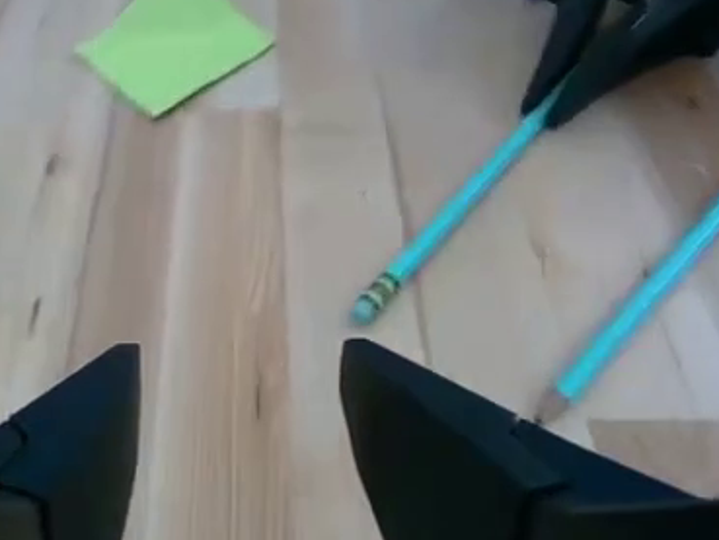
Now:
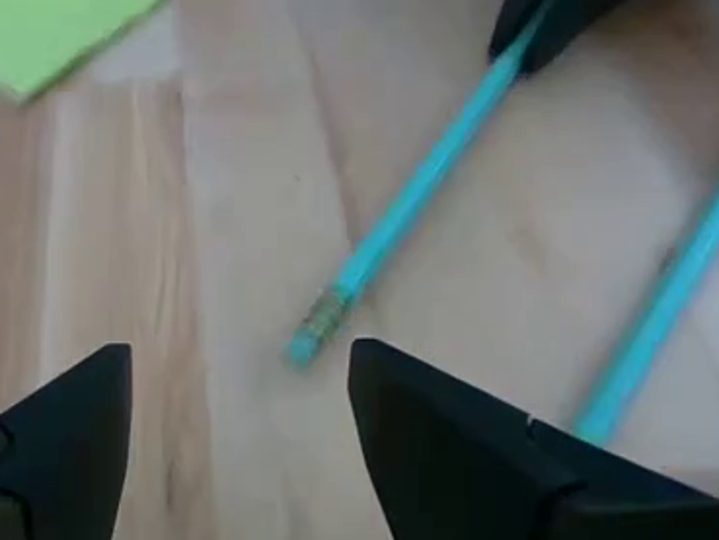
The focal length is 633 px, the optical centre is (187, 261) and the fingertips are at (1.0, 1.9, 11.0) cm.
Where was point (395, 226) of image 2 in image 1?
[437, 232]
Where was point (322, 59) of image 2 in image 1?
[392, 103]
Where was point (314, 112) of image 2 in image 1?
[384, 144]
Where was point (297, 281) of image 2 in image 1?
[361, 266]
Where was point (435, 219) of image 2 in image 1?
[469, 229]
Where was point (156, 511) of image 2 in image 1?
[247, 418]
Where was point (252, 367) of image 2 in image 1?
[324, 321]
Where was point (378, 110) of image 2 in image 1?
[433, 146]
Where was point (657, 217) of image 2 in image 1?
[646, 238]
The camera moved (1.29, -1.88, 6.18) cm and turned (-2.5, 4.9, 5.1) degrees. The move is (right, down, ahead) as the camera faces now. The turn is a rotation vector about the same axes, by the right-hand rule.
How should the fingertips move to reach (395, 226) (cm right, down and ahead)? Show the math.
Match in image 1: (437, 232)
Lens distortion: small
Corrected for the turn = (437, 232) rotated by (2.5, -4.9, -5.1) degrees = (373, 186)
Disparity in y = 186 − 226 = -40 px
Pixels from centre = 186 − 261 = -75 px
Depth = (focal length × move down − pixels from centre × move ahead) / disparity = (633 × (-1.88) − (-75) × 6.18) / (-40) = (-1190.04 − (-463.5)) / (-40) = -726.54 / (-40) = 18.2 cm
Right of the camera = (x − centre x) × depth / focal length = (395 − 187) × 18.2 / 633 = 6.0 cm
Down from the camera = (y − centre y) × depth / focal length = (226 − 261) × 18.2 / 633 = -1.0 cm
From the fingertips = (right, down, depth) − fingertips = (6.0, -1.0, 18.2) − (1.0, 1.9, 11.0) = (5.0, -2.9, 7.2) cm
Would the fingertips close on that exact spot? no
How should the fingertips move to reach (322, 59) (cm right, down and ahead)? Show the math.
Match in image 1: (392, 103)
Lens distortion: small
Corrected for the turn = (392, 103) rotated by (2.5, -4.9, -5.1) degrees = (320, 62)
Disparity in y = 62 − 59 = 3 px, too small to triangulate
Depth by eye ≈ 21.7 cm
Right of the camera = (x − centre x) × depth / focal length = (322 − 187) × 21.7 / 633 = 4.6 cm
Down from the camera = (y − centre y) × depth / focal length = (59 − 261) × 21.7 / 633 = -6.9 cm
From the fingertips = (right, down, depth) − fingertips = (4.6, -6.9, 21.7) − (1.0, 1.9, 11.0) = (3.6, -8.8, 10.7) cm
Would the fingertips close on that exact spot? no
